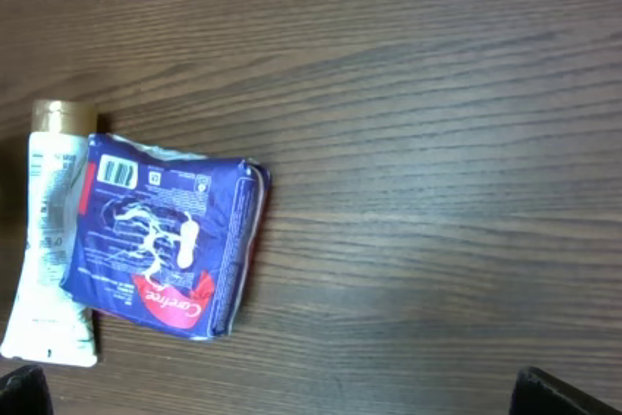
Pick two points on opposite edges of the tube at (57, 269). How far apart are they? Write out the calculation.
True span ≈ 20.9 cm
Edge pixels: (47, 361), (76, 103)
Span in the image = sqrt((76 - 47)^2 + (361 - 103)^2) = 260 px
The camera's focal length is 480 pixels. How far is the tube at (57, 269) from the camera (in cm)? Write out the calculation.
Distance = focal length * true span / span in the image = 480 * 20.9 / 260 = 38.6 cm
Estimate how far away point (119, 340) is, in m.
0.395
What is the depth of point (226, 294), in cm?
32.1
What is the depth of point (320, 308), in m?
0.348
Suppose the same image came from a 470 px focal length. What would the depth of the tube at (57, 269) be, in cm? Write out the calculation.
Distance = focal length * true span / span in the image = 470 * 20.9 / 260 = 37.8 cm
